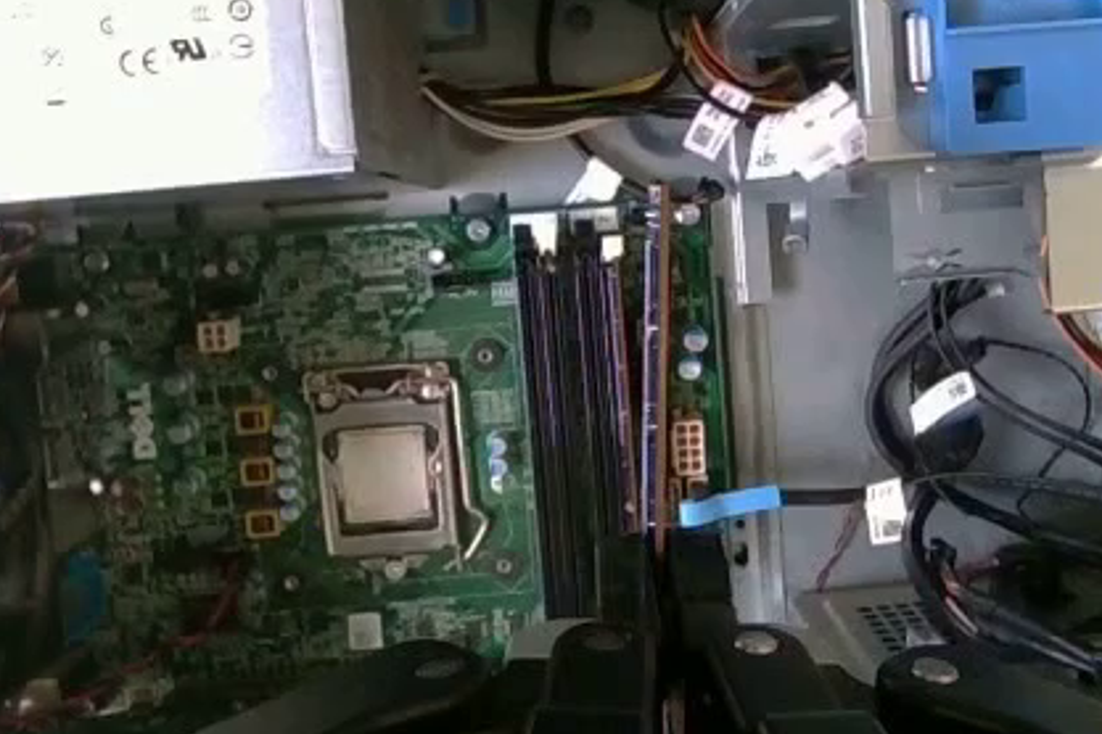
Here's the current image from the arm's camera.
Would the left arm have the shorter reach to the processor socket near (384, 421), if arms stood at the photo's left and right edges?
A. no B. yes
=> B
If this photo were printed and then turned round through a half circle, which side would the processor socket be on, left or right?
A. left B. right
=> B
